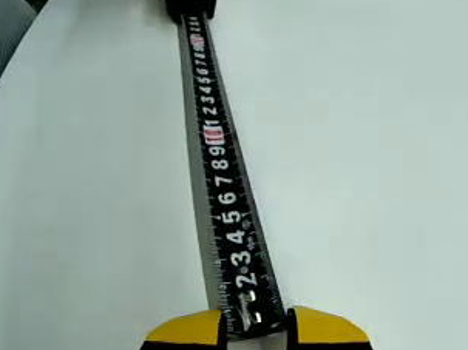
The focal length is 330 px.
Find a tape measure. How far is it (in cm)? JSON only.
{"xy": [240, 267], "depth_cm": 12.7}
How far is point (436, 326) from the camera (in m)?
0.12
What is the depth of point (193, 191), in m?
0.16
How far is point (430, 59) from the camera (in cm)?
24.8
